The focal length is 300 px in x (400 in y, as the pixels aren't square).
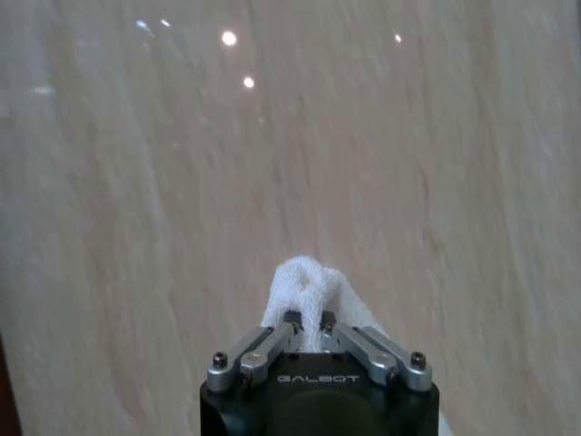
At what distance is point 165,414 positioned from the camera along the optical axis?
0.886 ft

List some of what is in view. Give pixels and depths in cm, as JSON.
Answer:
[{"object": "tiled wall", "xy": [290, 136], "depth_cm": 26.2}]

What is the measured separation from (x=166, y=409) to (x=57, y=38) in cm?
26.8

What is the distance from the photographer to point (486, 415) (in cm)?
27.3

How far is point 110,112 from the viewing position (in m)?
0.261

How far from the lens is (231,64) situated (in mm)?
259

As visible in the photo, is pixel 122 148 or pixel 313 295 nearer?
pixel 313 295

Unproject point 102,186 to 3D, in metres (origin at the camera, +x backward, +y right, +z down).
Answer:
(-0.264, -0.175, -0.025)

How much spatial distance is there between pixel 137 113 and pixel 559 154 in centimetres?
38.2

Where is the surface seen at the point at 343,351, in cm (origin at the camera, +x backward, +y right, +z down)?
(-16.7, 2.8, 5.4)

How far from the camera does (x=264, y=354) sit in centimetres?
14.6

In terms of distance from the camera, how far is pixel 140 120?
0.262 metres

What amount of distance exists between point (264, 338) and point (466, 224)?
0.680ft

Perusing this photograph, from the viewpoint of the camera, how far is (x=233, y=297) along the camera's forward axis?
0.872 ft

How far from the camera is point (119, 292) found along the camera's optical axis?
26.7cm

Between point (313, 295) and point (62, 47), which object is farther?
point (62, 47)

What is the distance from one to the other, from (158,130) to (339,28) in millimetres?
175
